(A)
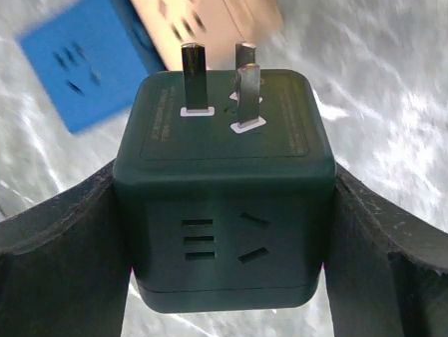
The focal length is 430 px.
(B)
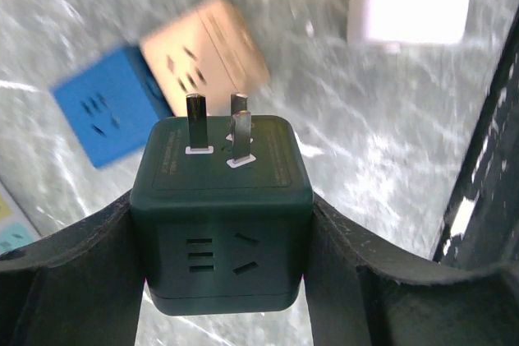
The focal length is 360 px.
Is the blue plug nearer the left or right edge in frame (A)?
Left.
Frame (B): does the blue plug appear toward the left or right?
Left.
